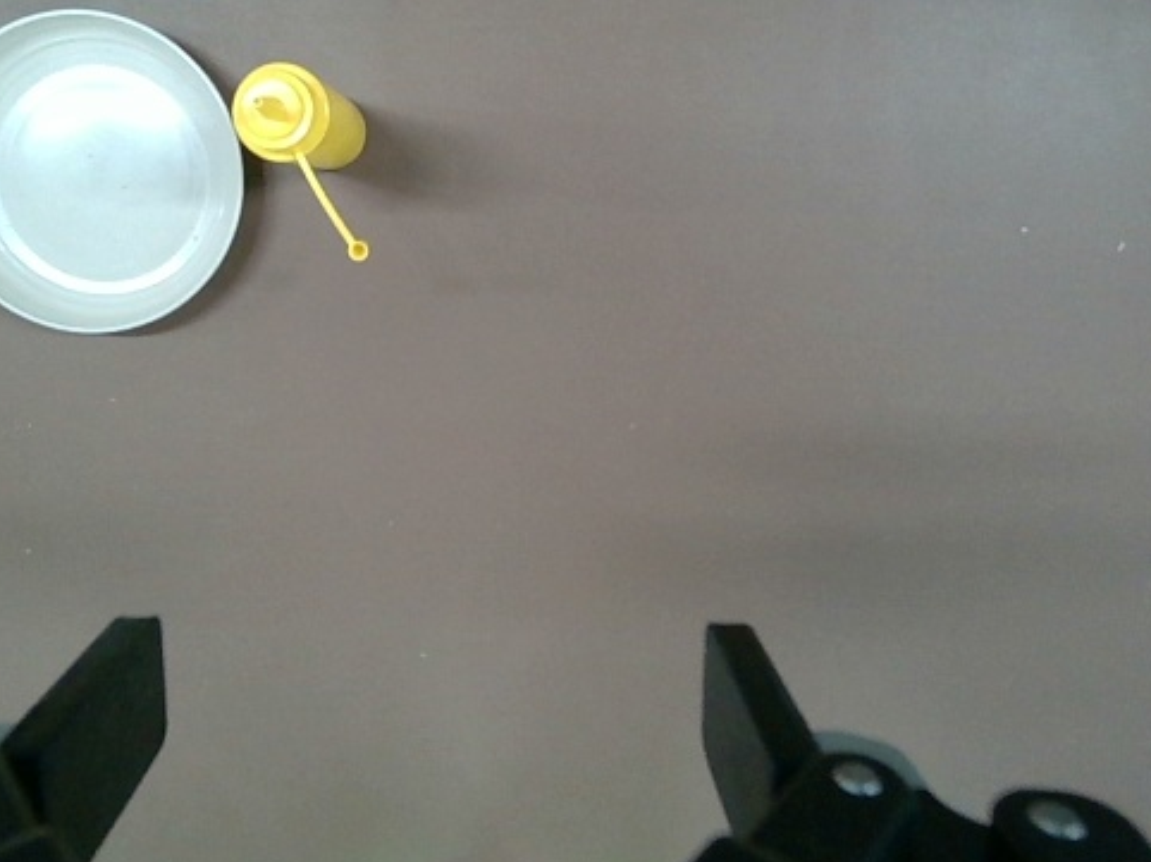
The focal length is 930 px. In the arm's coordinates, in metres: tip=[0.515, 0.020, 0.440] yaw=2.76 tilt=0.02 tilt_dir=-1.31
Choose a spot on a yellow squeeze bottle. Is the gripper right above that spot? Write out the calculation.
Yellow squeeze bottle: at (292, 118)
Going straight down, the gripper lands at: (489, 333)
Offset right in the picture ~ -0.090 m
Offset up in the picture ~ 0.123 m
Picture right, in the arm's axes = (cos(yaw), sin(yaw)) = (cos(2.76), sin(2.76)) = (-0.928, 0.372)
Picture up, in the arm's axes = (-sin(yaw), cos(yaw)) = (-0.372, -0.928)
Move = offset right * picture right + offset up * picture up = -0.090 * (-0.928, 0.372) + 0.123 * (-0.372, -0.928) = (0.038, -0.148) m
New position = tip + move = (0.515, 0.020) + (0.038, -0.148) = (0.553, -0.128) m
Length of the move = sqrt(0.038**2 + (-0.148)**2) = 0.153 m
Lined up (within 0.02 m)? 0.153 >= 0.02, so no
